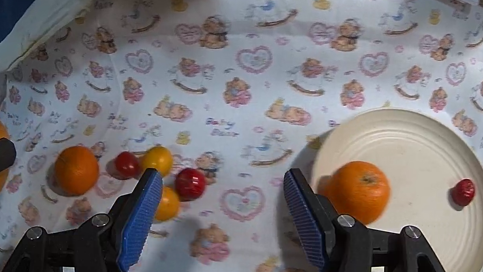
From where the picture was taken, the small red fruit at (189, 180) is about 18.6 cm away.
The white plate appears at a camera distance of 17.4 cm.
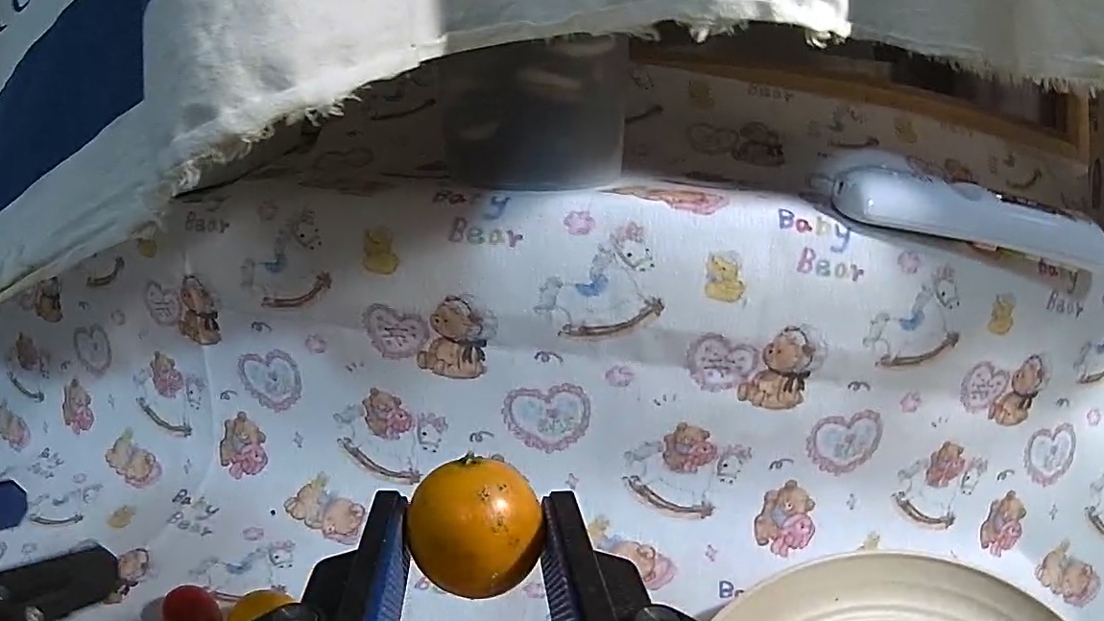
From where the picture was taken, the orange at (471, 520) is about 10.6 cm away.
